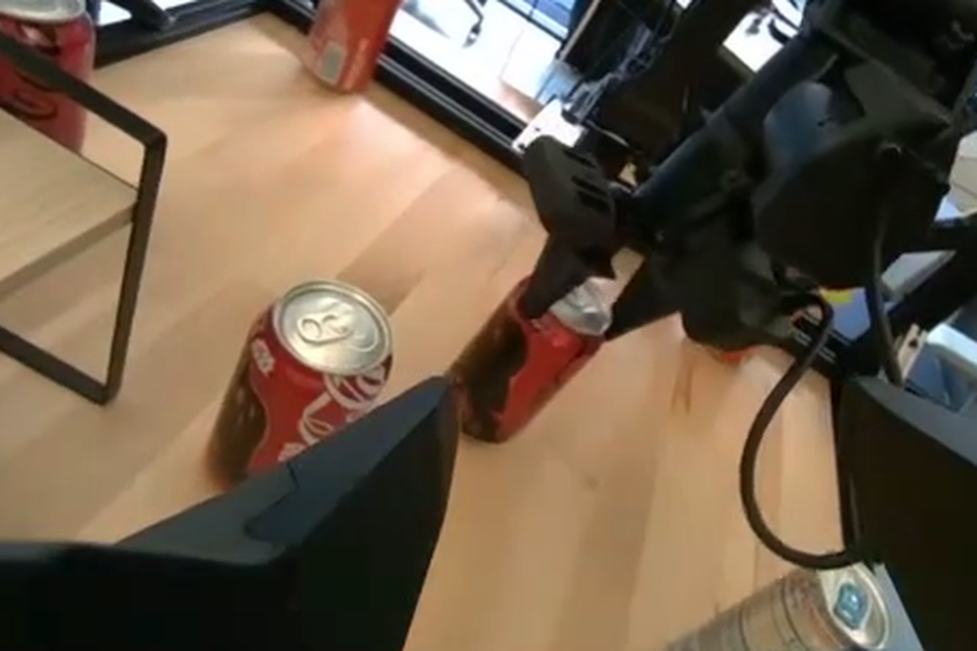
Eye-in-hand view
jaws-to-red can located at [31, 5] translation: Left 0.295 m, up 0.070 m and forward 0.283 m.
TCP lateral offset to the red canned beverage located at [525, 354]: Left 0.045 m.
the red canned beverage located at [525, 354] approach depth from the gripper tips: 0.275 m.
